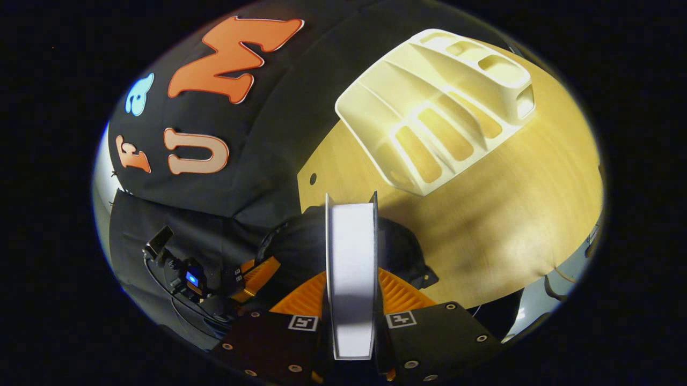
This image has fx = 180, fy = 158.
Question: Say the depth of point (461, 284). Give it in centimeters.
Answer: 23.1cm

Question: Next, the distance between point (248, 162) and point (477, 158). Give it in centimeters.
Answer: 80.0cm

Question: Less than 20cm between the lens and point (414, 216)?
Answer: no

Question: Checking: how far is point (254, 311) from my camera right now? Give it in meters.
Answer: 0.063m

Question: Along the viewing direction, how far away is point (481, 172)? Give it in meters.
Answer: 0.242m

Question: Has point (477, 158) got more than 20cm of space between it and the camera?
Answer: yes

